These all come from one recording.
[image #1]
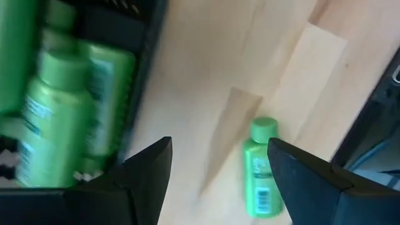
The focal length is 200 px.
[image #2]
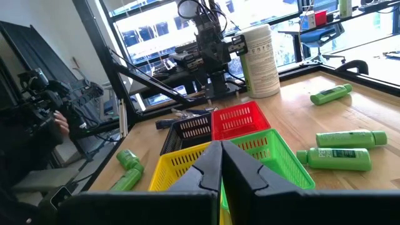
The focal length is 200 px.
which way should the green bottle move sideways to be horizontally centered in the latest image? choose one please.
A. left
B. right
A

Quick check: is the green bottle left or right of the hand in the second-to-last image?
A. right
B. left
B

